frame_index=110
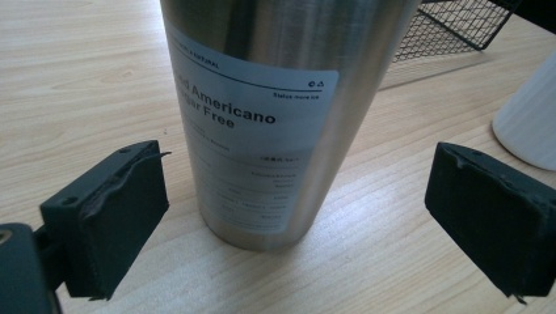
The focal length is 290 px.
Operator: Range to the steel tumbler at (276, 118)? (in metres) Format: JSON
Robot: {"estimate_m": 0.097}
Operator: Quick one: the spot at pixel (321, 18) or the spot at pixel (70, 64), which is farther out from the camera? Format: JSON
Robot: {"estimate": "spot at pixel (70, 64)"}
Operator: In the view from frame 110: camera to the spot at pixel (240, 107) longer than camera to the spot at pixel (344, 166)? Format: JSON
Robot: {"estimate": false}
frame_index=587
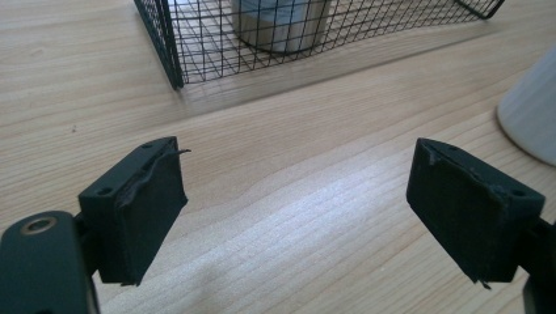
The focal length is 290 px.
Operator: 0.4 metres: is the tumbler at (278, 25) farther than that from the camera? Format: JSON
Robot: {"estimate": false}
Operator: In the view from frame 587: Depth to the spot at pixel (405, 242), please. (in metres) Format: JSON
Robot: {"estimate_m": 0.164}
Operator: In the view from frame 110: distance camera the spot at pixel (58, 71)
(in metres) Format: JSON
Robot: {"estimate_m": 0.272}
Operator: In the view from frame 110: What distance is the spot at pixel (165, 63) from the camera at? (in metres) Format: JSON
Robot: {"estimate_m": 0.298}
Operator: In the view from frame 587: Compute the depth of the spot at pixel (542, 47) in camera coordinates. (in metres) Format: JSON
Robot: {"estimate_m": 0.311}
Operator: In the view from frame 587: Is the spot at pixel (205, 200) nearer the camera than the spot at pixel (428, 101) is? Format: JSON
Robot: {"estimate": true}
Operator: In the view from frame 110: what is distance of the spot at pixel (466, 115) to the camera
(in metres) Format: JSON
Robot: {"estimate_m": 0.301}
